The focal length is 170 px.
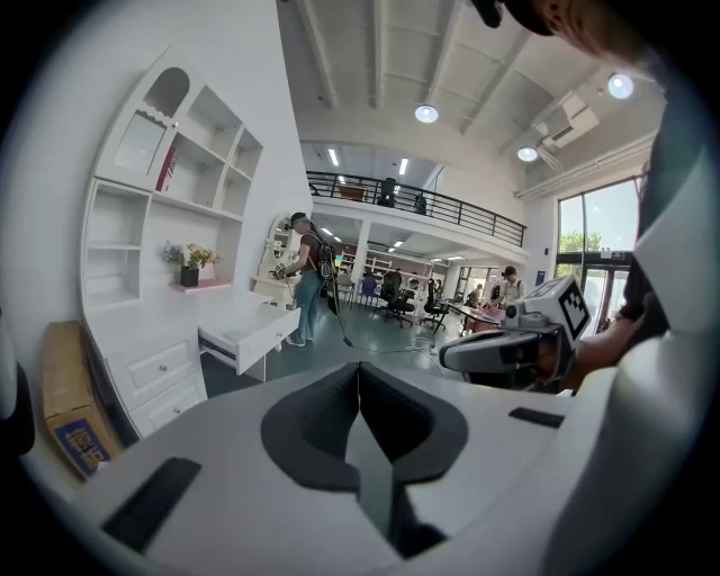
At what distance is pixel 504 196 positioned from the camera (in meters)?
4.16

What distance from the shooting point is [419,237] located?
17.046 ft

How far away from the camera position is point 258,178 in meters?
1.37

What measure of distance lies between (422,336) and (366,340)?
1.32m

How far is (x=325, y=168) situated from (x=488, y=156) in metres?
5.48

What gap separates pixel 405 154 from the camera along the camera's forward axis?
4.46m

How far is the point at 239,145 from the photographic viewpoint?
37.79 inches

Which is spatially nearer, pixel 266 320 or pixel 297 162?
pixel 266 320

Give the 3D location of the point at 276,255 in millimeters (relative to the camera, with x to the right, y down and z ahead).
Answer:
(-1058, -361, 2081)

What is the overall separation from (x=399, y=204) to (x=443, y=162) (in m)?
2.03

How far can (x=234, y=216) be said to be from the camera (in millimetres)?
1000

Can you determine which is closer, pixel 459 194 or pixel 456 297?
pixel 459 194

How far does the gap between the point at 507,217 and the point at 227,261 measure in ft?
22.85

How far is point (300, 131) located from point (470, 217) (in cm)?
585.5

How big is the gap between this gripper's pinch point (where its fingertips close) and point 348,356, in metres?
2.06

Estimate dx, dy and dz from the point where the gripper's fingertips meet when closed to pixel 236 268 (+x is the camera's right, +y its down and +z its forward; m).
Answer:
(-0.955, -0.173, 1.061)

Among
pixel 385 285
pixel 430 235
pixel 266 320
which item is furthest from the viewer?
pixel 430 235

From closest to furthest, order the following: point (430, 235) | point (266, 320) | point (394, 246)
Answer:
1. point (266, 320)
2. point (430, 235)
3. point (394, 246)

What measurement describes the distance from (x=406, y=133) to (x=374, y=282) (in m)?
4.63

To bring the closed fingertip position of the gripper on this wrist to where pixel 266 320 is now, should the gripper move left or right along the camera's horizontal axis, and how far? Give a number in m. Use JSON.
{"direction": "left", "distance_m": 0.610}

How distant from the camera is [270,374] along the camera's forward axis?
1.33 meters

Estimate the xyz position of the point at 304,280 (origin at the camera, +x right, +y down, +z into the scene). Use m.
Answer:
(-0.601, -0.032, 1.877)

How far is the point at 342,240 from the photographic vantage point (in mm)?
6116

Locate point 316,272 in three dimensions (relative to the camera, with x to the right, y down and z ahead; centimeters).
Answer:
(-45.3, -12.0, 186.1)

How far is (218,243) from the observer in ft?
3.70

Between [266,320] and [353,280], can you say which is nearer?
[266,320]

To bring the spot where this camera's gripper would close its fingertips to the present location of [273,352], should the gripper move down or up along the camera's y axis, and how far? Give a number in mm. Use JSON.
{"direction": "down", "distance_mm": 700}
